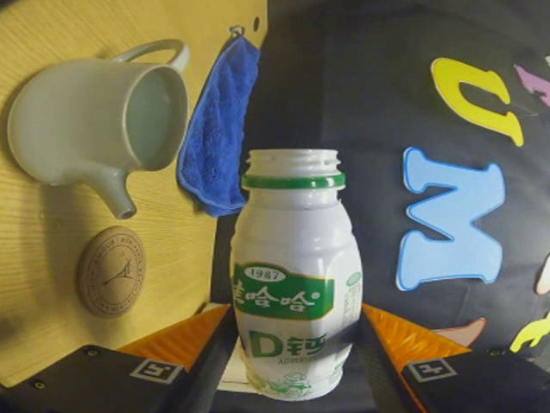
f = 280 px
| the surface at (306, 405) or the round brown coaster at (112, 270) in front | The round brown coaster at (112, 270). |
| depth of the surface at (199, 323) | 11.7cm. |
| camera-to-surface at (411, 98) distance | 61.0cm. |
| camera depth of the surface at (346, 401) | 41.3cm. |
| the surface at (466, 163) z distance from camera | 55.9cm. |
